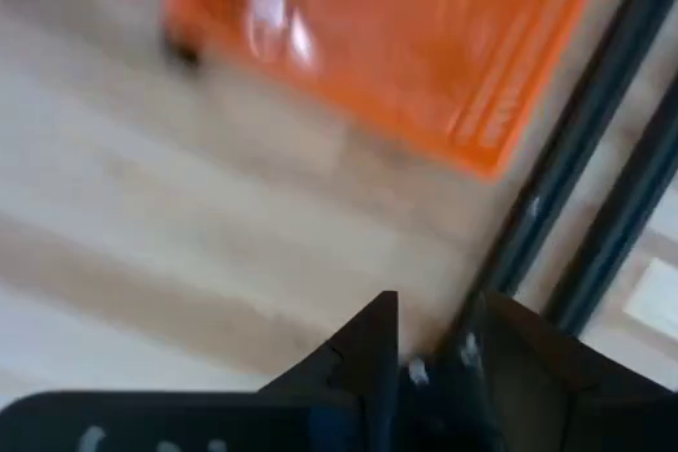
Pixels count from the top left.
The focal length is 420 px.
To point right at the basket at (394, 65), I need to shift 1.5 cm to the left and 6.2 cm up.
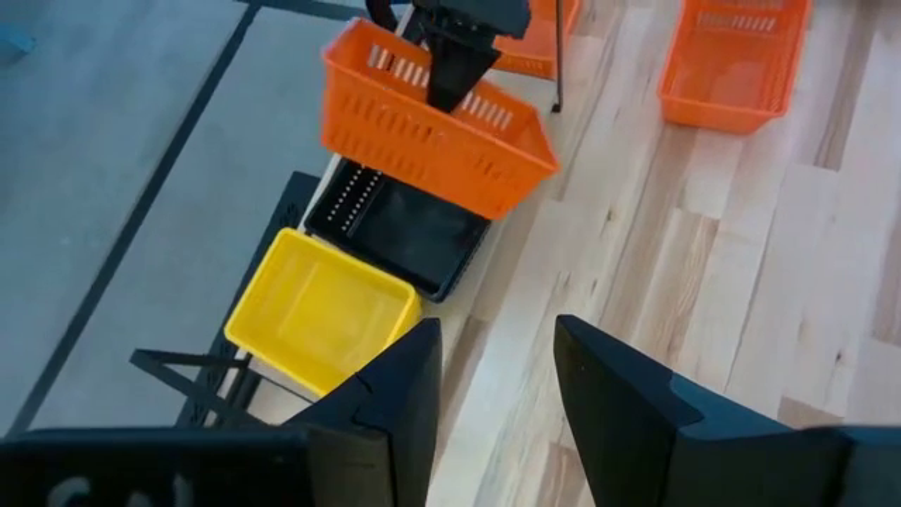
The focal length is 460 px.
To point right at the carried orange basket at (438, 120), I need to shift 2.0 cm to the left and 4.1 cm up.
